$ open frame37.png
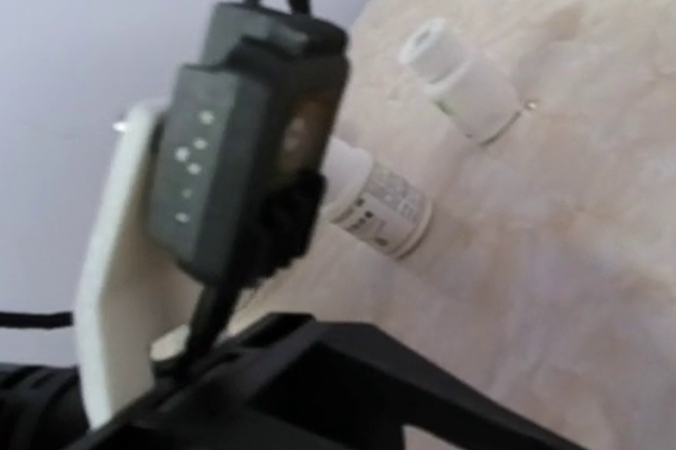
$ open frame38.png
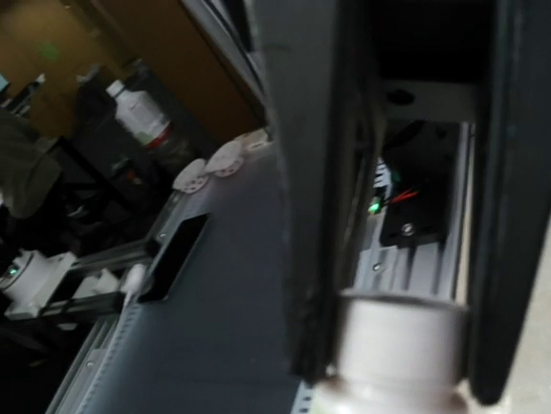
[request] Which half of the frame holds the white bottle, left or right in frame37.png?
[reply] right
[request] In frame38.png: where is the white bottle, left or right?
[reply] left
